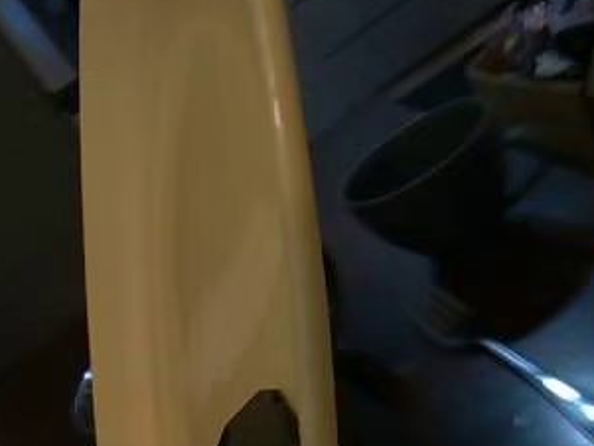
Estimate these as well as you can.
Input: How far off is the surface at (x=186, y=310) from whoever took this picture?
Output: 182 mm
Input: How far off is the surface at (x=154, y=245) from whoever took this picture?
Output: 198 mm
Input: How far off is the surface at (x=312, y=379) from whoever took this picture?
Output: 69 mm
